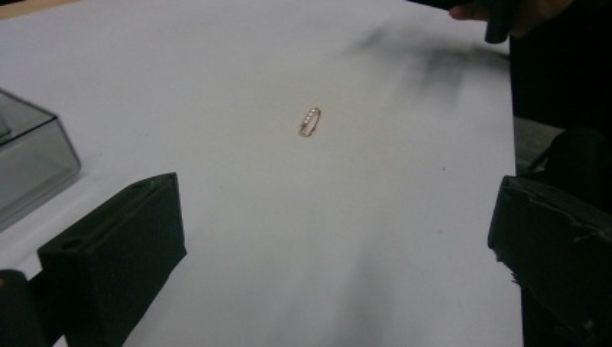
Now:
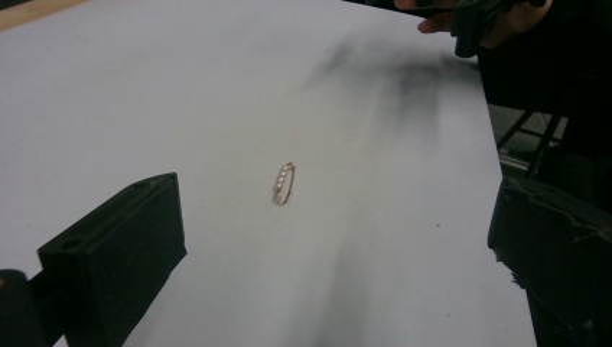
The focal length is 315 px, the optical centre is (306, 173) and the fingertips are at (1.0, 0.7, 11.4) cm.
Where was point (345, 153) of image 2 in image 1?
[367, 109]
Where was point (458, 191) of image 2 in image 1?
[469, 148]
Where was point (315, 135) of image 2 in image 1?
[342, 92]
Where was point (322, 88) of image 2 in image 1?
[352, 61]
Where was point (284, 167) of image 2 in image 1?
[312, 110]
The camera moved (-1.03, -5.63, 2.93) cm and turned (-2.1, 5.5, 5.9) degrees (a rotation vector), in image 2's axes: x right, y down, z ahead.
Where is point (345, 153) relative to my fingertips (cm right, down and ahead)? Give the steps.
Match in image 1: (367, 109)
Lens distortion: small
Without the rotation = (367, 109) rotated by (2.1, -5.5, -5.9) degrees = (329, 93)
Disparity in y = 93 - 153 = -60 px
Pixels from centre = 93 - 173 = -80 px
Depth = (focal length * move down - pixels from centre * move ahead) / disparity = (315 * (-5.63) - (-80) * 2.93) / (-60) = (-1773.45 - (-234.4)) / (-60) = -1539.05 / (-60) = 25.7 cm
Right of the camera = (x - centre x) * depth / focal length = (345 - 306) * 25.7 / 315 = 3.2 cm
Down from the camera = (y - centre y) * depth / focal length = (153 - 173) * 25.7 / 315 = -1.6 cm
From the fingertips = (right, down, depth) - fingertips = (3.2, -1.6, 25.7) - (1.0, 0.7, 11.4) = (2.2, -2.3, 14.3) cm
If I closed now, would that point be between the fingertips? no
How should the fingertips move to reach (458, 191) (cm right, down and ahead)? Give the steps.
Match in image 1: (469, 148)
Lens distortion: small
Without the rotation = (469, 148) rotated by (2.1, -5.5, -5.9) degrees = (429, 123)
Disparity in y = 123 - 191 = -68 px
Pixels from centre = 123 - 173 = -50 px
Depth = (focal length * move down - pixels from centre * move ahead) / disparity = (315 * (-5.63) - (-50) * 2.93) / (-68) = (-1773.45 - (-146.5)) / (-68) = -1626.95 / (-68) = 23.9 cm
Right of the camera = (x - centre x) * depth / focal length = (458 - 306) * 23.9 / 315 = 11.5 cm
Down from the camera = (y - centre y) * depth / focal length = (191 - 173) * 23.9 / 315 = 1.4 cm
From the fingertips = (right, down, depth) - fingertips = (11.5, 1.4, 23.9) - (1.0, 0.7, 11.4) = (10.5, 0.7, 12.5) cm
If I closed now, would that point be between the fingertips? no
